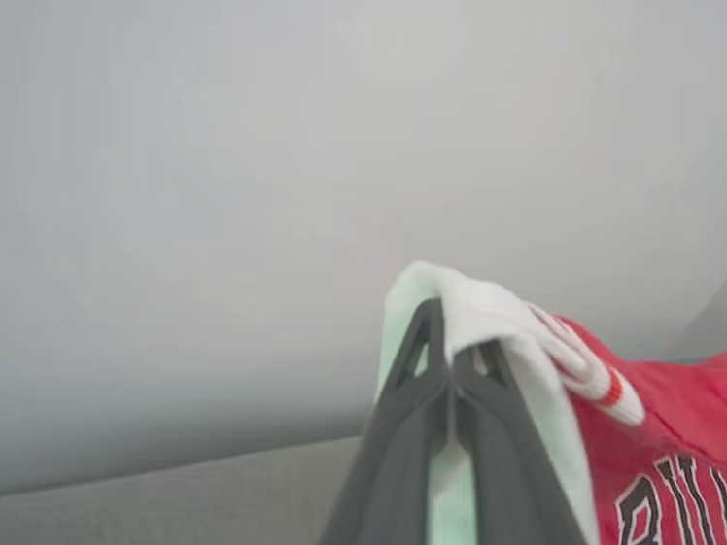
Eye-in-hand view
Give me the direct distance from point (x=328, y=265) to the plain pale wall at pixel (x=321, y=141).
4.2 inches

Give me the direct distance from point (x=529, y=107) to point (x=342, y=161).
5.4 inches

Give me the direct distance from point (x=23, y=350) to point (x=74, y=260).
3.5 inches

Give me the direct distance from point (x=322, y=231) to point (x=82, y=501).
8.3 inches

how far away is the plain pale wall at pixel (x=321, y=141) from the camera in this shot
12.4 inches

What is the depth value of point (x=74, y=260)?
13.5 inches

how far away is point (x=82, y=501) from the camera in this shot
11.0 inches

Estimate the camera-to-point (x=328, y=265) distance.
15.2 inches

